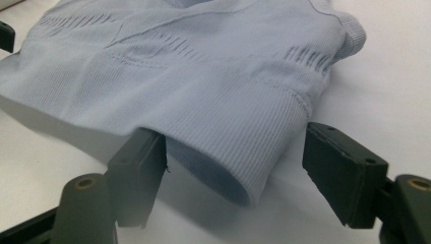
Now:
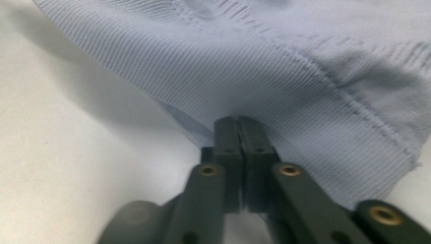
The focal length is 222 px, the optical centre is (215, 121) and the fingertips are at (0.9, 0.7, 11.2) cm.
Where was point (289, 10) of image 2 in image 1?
[219, 37]
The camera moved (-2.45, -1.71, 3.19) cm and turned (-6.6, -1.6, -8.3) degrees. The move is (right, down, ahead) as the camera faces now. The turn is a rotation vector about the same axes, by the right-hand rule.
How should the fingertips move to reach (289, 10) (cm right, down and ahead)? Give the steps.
In image 1: (219, 37)
Lens distortion: small
Without the rotation = (219, 37) rotated by (6.6, 1.6, 8.3) degrees = (240, 8)
Shift in x = 240 − 289 = -49 px
Pixels from centre = 240 − 215 = 25 px
Depth = (focal length × move right − pixels from centre × move ahead) / shift = (222 × (-2.45) − 25 × 3.19) / (-49) = (-543.9 − 79.75) / (-49) = -623.65 / (-49) = 12.7 cm
Right of the camera = (x − centre x) × depth / focal length = (289 − 215) × 12.7 / 222 = 4.2 cm
Down from the camera = (y − centre y) × depth / focal length = (10 − 121) × 12.7 / 222 = -6.3 cm
From the fingertips = (right, down, depth) − fingertips = (4.2, -6.3, 12.7) − (0.9, 0.7, 11.2) = (3.3, -7.0, 1.5) cm
Between the fingers? no
